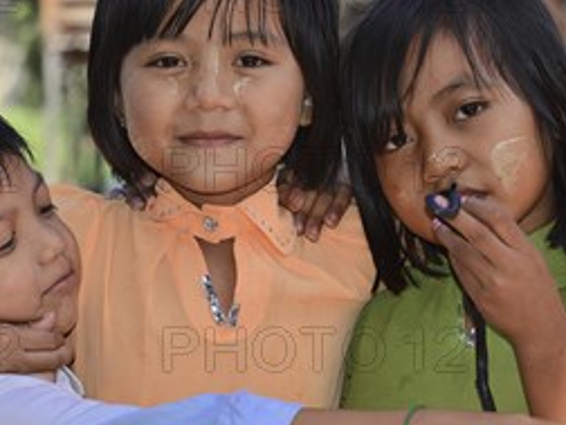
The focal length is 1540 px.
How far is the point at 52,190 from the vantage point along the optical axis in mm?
2467

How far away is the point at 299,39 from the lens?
2335 mm

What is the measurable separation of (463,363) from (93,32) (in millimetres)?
765

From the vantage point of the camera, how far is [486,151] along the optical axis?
6.87 feet

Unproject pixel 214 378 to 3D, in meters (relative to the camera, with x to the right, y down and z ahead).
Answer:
(-0.10, 0.25, 2.30)

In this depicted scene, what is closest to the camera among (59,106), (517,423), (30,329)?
(517,423)

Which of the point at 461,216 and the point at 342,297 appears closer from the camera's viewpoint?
the point at 461,216

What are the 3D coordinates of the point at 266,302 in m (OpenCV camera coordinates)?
(-0.03, 0.14, 2.36)

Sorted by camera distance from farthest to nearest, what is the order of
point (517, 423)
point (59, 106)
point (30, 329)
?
point (59, 106) > point (30, 329) > point (517, 423)

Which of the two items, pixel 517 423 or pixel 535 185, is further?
pixel 535 185

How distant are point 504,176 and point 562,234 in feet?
0.58

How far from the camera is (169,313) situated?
2.33 meters

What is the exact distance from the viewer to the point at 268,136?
2289mm

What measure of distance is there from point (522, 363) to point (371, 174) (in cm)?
47

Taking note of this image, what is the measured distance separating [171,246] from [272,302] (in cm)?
18

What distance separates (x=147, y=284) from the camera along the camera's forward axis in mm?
2345

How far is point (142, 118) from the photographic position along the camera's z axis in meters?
2.27

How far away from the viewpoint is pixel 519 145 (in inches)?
83.0

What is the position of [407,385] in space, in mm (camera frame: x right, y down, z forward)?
(181, 251, 2219)

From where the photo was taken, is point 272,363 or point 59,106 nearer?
point 272,363

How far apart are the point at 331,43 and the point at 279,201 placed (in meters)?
0.27

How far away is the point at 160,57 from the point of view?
2.29 m

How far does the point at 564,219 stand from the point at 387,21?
39 centimetres
